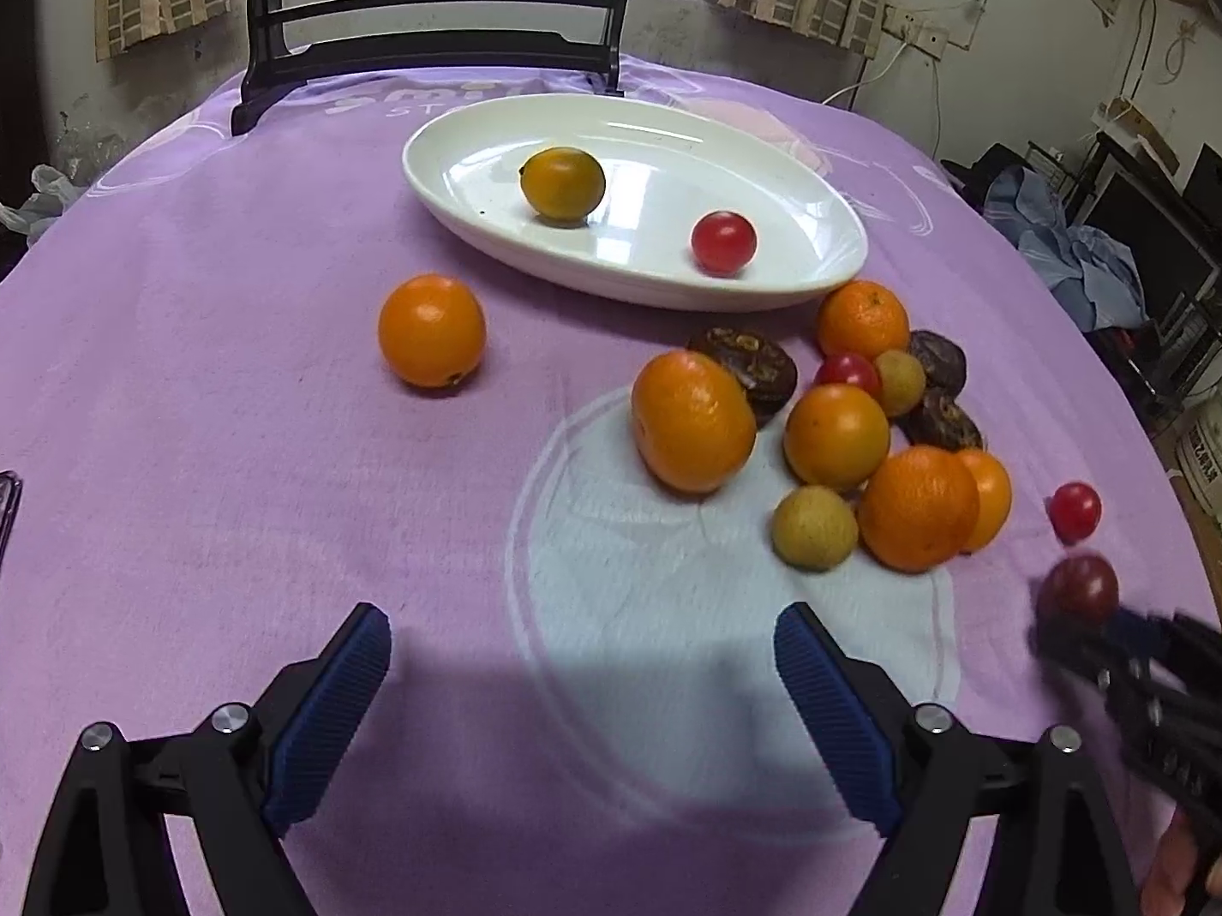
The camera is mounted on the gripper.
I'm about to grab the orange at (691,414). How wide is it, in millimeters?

Approximately 41 millimeters

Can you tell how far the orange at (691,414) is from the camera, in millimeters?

Approximately 144 millimeters

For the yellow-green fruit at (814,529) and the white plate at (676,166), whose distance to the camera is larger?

The white plate

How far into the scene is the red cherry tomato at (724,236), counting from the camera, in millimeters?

Approximately 214 millimeters

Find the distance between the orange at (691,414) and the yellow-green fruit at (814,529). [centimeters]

Approximately 5.2 centimeters

